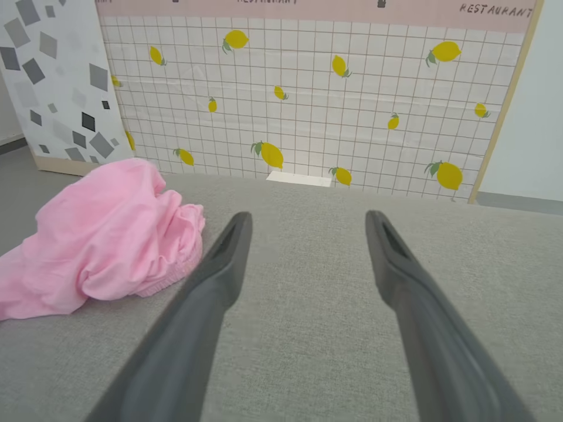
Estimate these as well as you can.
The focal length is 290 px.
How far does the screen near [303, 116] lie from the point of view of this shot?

about 87.3 centimetres

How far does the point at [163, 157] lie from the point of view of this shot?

about 109.2 centimetres

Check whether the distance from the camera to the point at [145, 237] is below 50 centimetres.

yes

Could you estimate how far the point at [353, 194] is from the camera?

about 43.9 centimetres

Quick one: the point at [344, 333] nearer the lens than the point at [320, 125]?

yes

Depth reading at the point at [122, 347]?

about 22.9 centimetres

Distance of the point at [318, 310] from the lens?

about 25.0 centimetres

